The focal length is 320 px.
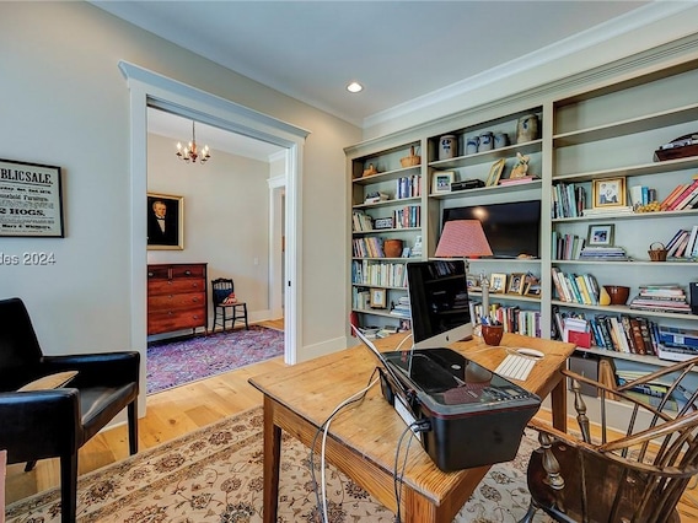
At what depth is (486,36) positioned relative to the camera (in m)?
2.31

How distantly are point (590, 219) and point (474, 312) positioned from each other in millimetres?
1069

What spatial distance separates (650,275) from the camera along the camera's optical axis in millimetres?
2085

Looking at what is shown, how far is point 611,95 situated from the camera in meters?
2.19

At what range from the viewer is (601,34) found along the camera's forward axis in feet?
7.32

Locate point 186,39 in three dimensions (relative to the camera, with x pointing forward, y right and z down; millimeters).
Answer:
(2378, -1209, -1646)

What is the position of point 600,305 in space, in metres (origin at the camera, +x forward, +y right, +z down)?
(2.13, 1.70, 0.30)

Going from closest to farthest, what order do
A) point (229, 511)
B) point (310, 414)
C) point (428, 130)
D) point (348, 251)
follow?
point (310, 414)
point (229, 511)
point (428, 130)
point (348, 251)

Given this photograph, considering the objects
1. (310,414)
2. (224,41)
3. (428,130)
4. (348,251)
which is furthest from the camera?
(348,251)

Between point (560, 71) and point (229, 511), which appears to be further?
point (560, 71)

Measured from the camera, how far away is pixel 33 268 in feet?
6.04

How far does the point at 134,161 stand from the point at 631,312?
3379 millimetres

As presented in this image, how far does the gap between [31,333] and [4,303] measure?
19 centimetres

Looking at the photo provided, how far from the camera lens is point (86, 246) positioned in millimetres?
2014

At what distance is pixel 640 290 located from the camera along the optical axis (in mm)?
2060

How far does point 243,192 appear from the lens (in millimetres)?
5055

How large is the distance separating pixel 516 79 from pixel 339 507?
10.7ft

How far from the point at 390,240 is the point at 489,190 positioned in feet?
3.78

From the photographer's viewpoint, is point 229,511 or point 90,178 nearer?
point 229,511

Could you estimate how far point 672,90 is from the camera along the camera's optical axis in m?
1.99

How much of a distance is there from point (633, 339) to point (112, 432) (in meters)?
3.43

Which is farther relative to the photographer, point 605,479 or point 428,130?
point 428,130

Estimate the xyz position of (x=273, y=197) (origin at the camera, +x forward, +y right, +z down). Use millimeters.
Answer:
(5347, -1267, -1079)
